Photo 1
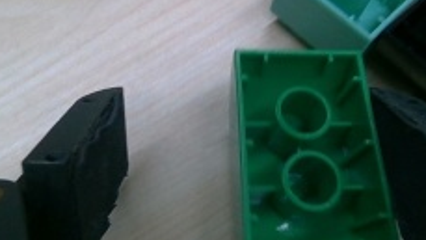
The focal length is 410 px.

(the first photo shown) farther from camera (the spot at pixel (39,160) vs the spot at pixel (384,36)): The spot at pixel (384,36).
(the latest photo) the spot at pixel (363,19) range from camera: 12.0 centimeters.
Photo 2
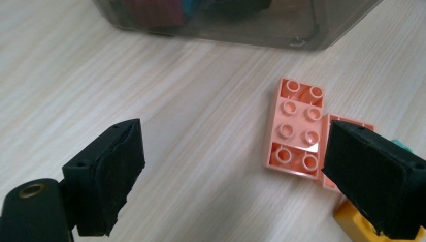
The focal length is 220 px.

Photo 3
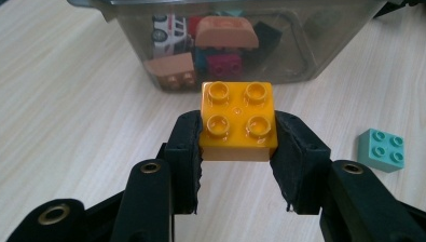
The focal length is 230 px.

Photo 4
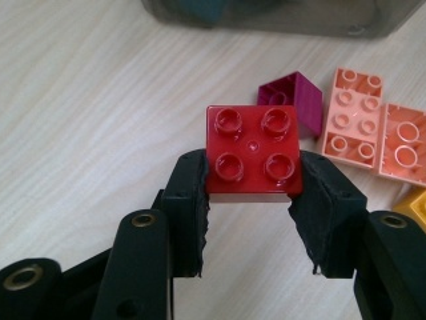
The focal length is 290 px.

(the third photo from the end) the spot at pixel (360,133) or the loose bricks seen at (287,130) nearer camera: The spot at pixel (360,133).
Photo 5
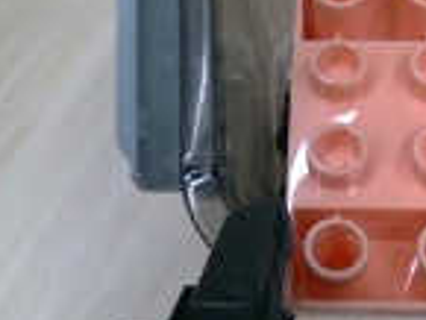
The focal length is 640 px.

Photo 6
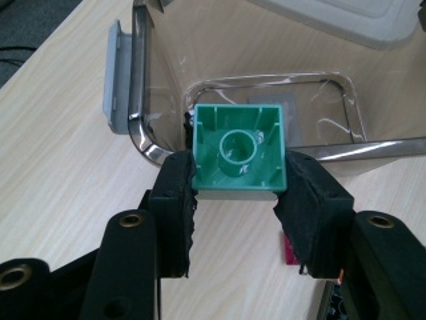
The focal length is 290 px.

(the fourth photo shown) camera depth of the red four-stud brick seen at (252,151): 10.0 centimeters.
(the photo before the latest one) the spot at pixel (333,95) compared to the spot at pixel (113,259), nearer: The spot at pixel (333,95).
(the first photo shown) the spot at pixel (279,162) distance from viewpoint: 8.5 centimeters.
